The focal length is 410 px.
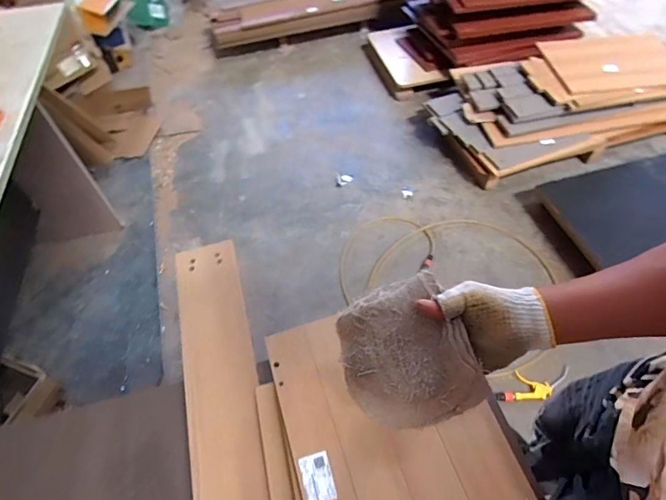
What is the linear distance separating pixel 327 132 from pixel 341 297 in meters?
0.911

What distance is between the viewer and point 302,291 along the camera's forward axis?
5.243 ft

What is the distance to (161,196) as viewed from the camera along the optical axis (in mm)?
1746

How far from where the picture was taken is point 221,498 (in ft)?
1.955

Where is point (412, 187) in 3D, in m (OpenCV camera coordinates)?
(0.345, -0.269, 1.769)

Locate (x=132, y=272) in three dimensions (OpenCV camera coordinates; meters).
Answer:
(-0.768, 0.086, 1.569)

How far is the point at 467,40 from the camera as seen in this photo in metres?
1.870

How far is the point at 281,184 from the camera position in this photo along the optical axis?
5.908 feet

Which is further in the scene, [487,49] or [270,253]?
[487,49]

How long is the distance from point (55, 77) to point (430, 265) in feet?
5.698

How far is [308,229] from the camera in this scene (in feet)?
5.478

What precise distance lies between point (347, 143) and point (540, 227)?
0.904 m

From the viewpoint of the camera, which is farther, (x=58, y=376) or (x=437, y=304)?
(x=58, y=376)

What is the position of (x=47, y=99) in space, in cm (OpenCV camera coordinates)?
(-106.1, -55.8, 152.1)

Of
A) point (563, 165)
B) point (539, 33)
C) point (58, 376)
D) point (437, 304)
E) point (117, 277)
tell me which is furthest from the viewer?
point (539, 33)

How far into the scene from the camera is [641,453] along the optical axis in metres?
0.370

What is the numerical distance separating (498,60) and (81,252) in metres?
1.985

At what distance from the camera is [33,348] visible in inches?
55.75

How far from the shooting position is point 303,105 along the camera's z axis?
213.9 centimetres

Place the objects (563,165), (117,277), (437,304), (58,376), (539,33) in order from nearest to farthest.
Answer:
(437,304), (58,376), (117,277), (563,165), (539,33)

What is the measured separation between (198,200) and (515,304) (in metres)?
1.589

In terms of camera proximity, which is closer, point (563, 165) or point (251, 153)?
point (563, 165)

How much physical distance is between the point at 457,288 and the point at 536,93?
1.518 metres
